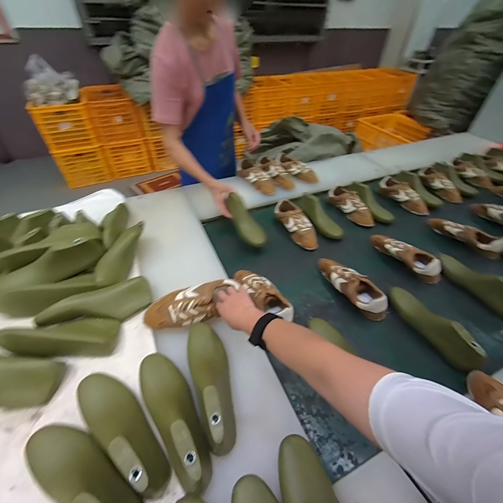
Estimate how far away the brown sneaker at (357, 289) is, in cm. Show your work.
Opposite edges: (322, 258), (385, 315)
True size across the line of sight ≈ 26.2 cm
Size in pixels = √((385 − 322)² + (315 − 258)²) = 85 px
Focal length ≈ 250 px
Distance from the camera = focal length × true size / size in pixels = 250 × 26.2 / 85 = 77.1 cm
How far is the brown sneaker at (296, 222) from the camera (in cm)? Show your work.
Opposite edges: (280, 201), (315, 250)
True size across the line of sight ≈ 23.2 cm
Size in pixels = √((315 − 280)² + (250 − 201)²) = 60 px
Distance from the camera = focal length × true size / size in pixels = 250 × 23.2 / 60 = 96.7 cm
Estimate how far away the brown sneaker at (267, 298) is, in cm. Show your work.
Opposite edges: (244, 270), (289, 321)
True size across the line of sight ≈ 19.4 cm
Size in pixels = √((289 − 244)² + (321 − 270)²) = 68 px
Distance from the camera = focal length × true size / size in pixels = 250 × 19.4 / 68 = 71.3 cm
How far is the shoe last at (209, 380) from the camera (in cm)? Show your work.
Opposite edges: (200, 322), (225, 454)
True size across the line of sight ≈ 27.4 cm
Size in pixels = √((225 − 200)² + (454 − 322)²) = 134 px
Distance from the camera = focal length × true size / size in pixels = 250 × 27.4 / 134 = 51.1 cm
